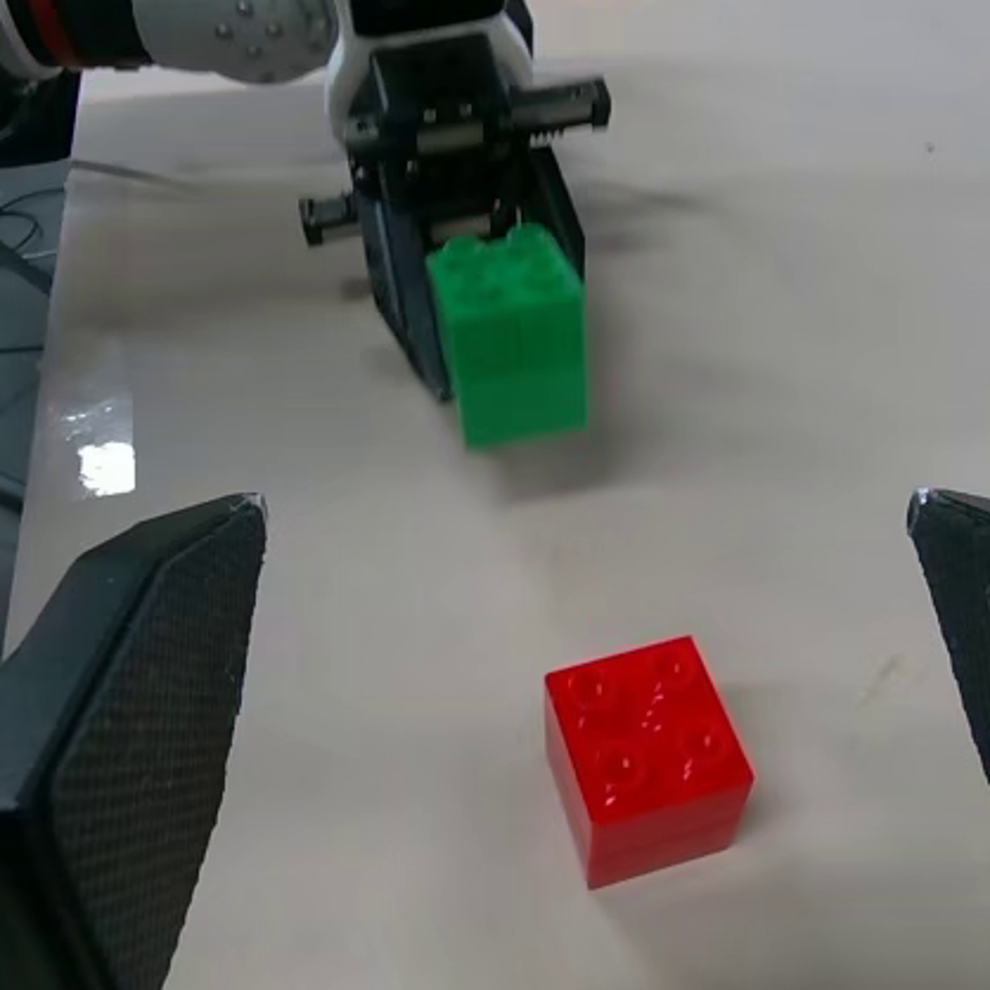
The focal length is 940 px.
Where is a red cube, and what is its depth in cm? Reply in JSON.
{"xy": [652, 754], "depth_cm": 17.0}
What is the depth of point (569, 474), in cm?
25.6
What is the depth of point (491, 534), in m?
0.245
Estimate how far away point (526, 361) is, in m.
0.220
